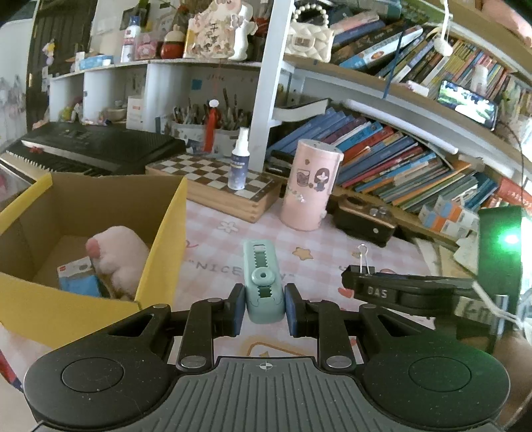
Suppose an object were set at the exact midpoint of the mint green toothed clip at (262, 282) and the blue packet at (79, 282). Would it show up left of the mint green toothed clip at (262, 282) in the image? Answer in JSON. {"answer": "yes"}
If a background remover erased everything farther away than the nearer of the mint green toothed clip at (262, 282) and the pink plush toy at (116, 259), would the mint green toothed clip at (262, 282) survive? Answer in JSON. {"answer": "yes"}
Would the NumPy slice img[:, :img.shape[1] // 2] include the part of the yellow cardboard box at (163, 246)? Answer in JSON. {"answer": "yes"}
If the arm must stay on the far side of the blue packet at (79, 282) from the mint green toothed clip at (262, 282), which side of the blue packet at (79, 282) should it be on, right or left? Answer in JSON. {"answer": "left"}
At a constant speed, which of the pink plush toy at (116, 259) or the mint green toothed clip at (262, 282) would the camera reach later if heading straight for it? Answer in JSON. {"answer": "the pink plush toy"}
